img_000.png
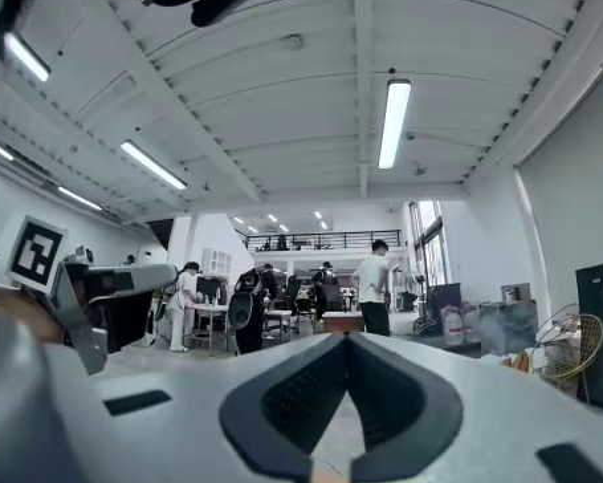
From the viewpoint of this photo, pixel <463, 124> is 1.64 meters away.
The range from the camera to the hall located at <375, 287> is 2.25 meters.
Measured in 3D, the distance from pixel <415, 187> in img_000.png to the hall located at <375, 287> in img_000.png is 2.01 meters.
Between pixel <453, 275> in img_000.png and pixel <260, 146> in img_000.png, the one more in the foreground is pixel <260, 146> in img_000.png.
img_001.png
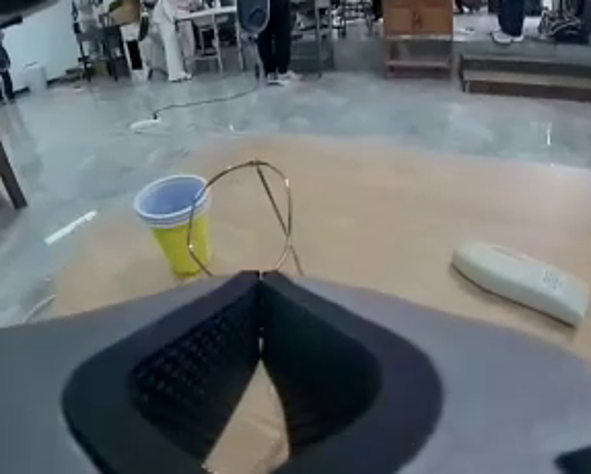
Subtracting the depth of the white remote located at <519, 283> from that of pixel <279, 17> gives 1.94 meters.
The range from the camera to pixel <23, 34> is 3.34 meters.
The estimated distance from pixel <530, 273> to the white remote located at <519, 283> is 0.02 meters.
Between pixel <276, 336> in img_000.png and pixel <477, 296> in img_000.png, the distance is 3.58 meters.
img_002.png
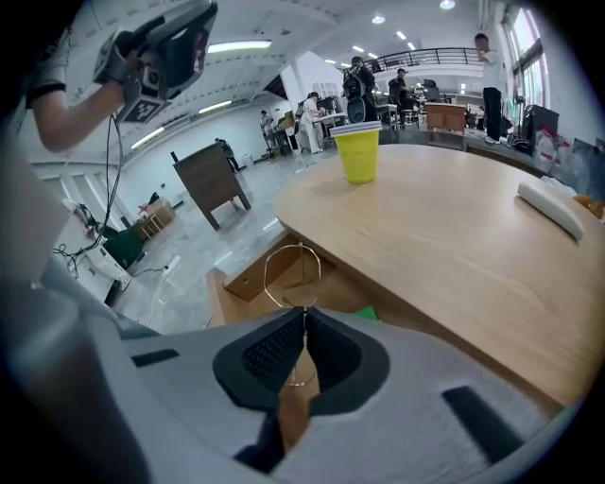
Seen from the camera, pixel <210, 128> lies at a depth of 3.99 meters.
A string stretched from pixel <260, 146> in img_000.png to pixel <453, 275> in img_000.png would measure 4.42 meters.
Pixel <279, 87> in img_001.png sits 2.57 meters from the camera.
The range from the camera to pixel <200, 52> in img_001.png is 3.48 meters.
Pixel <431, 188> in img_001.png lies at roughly 0.40 meters from the camera.
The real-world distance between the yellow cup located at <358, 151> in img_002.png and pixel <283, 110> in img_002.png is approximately 6.98 meters.
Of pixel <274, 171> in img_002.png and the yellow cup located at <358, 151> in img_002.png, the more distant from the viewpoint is pixel <274, 171> in img_002.png.
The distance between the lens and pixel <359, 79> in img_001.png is 2.56 meters.
